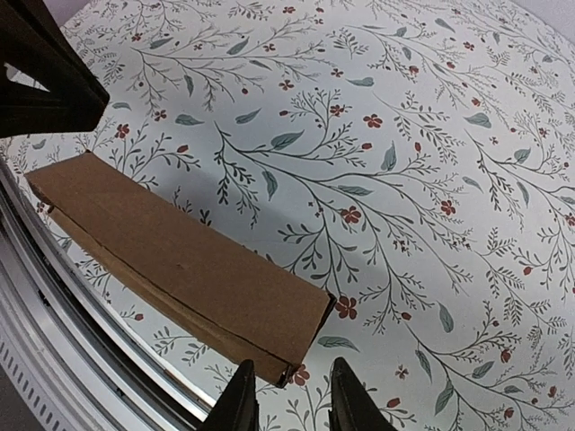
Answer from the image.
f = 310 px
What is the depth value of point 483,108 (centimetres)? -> approx. 27.4 centimetres
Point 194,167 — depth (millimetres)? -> approx. 265 millimetres
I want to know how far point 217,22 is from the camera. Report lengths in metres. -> approx. 0.330 metres
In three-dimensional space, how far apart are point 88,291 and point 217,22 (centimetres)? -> approx. 34.3 centimetres
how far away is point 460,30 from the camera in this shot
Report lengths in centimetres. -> approx. 31.5 centimetres
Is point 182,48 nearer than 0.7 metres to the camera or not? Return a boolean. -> true
